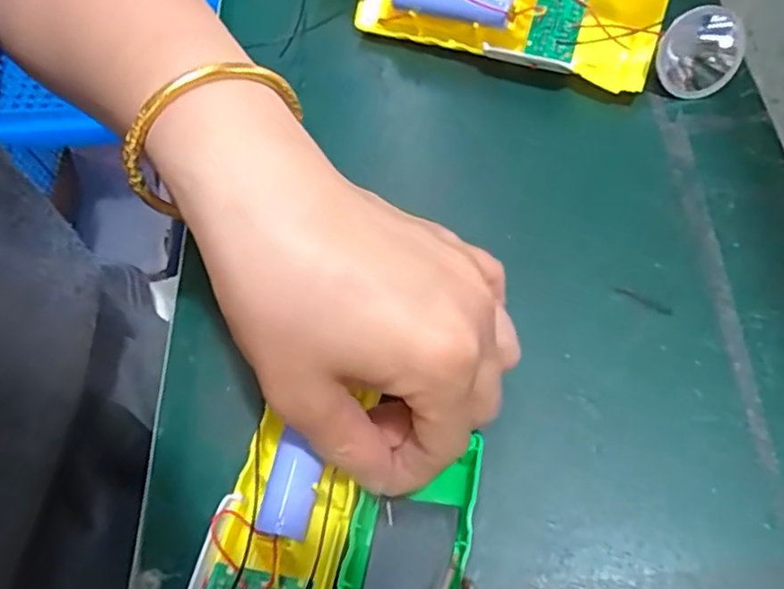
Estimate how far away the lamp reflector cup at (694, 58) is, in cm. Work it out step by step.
Edge pixels: (698, 6), (698, 99)
True size: about 4.8 cm
Apparent size = 99 - 6 = 93 px
Focal length: about 630 px
Depth = focal length * true size / apparent size = 630 * 4.8 / 93 = 32.5 cm
